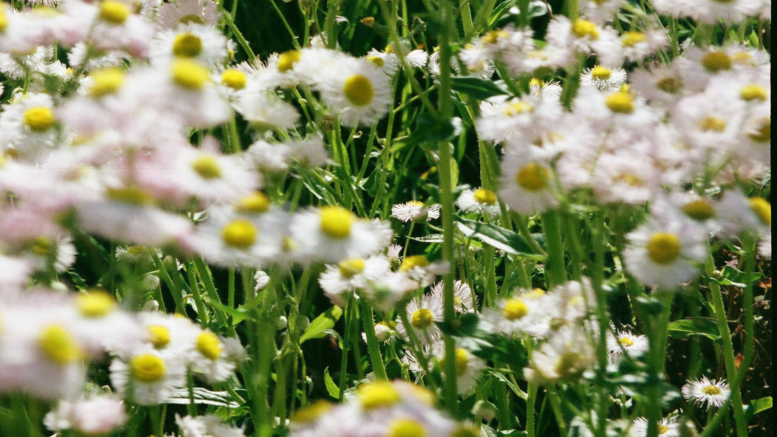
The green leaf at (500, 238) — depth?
10.8 inches
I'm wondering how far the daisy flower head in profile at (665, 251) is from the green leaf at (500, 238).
2.0 inches
